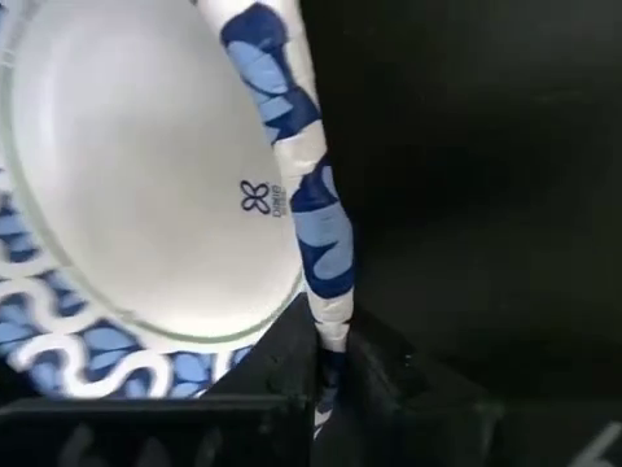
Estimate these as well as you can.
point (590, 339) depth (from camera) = 15.4 centimeters.
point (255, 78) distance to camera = 7.6 centimeters.
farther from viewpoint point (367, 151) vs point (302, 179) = Point (367, 151).
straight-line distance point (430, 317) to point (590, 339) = 5.4 centimeters.
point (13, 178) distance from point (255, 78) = 14.7 centimeters.
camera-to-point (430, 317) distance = 16.4 centimeters.
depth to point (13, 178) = 16.8 centimeters.
